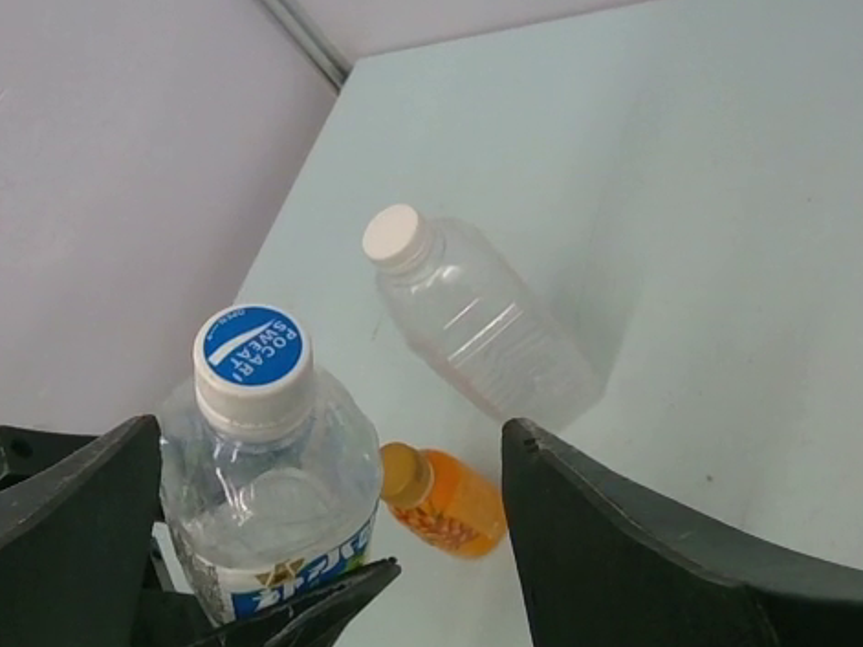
Question: If someone who confuses left with right were asked to point at the object on the right here, which would they point at, the white cap at <250, 350> or the large bottle at <462, 308>?
1. the white cap
2. the large bottle
Answer: 1

Question: If the picture were mirrored top-to-bottom, would the large bottle at <462, 308> then sit nearer the bottom edge than the small orange bottle at <449, 504>?
1. yes
2. no
Answer: 1

Question: Setting something down next to the small orange bottle at <449, 504> but not between the white cap at <250, 350> and the small orange bottle at <449, 504>, which side of the small orange bottle at <449, 504> should it go, left or right?
1. left
2. right
Answer: 2

Question: A caption banner slides in from one edge of the photo. From which edge, top or bottom, must it come to cover the small orange bottle at <449, 504> before the large bottle at <462, 308>?
1. bottom
2. top
Answer: 1

Question: Considering only the white cap at <250, 350> and the small orange bottle at <449, 504>, is the white cap at <250, 350> in the background or the foreground?
1. the background
2. the foreground
Answer: 2

